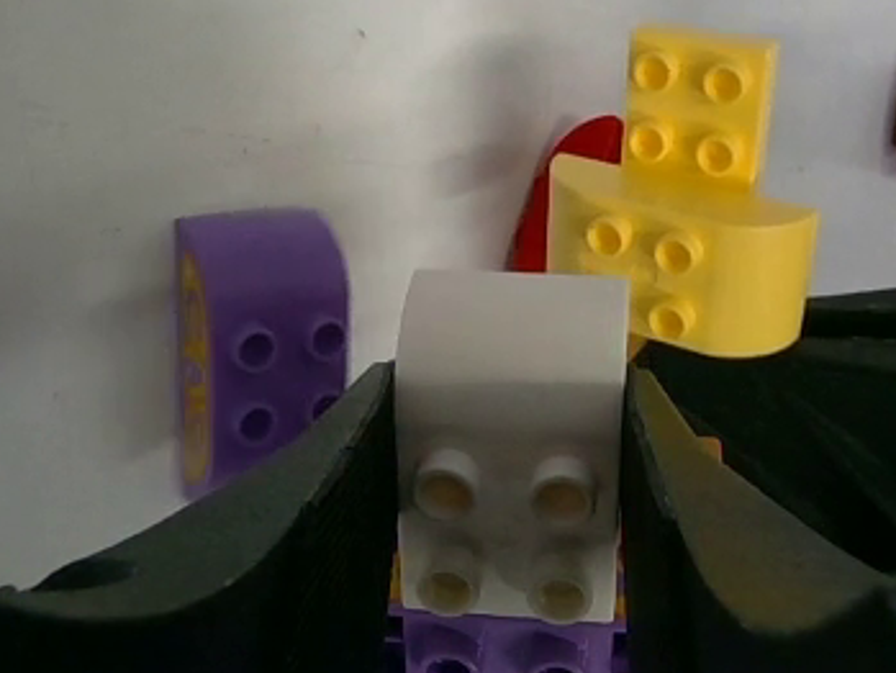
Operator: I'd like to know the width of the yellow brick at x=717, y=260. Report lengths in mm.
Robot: 32
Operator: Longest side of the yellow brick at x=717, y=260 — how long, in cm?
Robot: 6
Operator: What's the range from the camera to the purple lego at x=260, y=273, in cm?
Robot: 20
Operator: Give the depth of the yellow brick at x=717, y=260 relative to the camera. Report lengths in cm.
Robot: 20
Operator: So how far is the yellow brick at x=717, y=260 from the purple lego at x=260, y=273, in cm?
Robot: 9
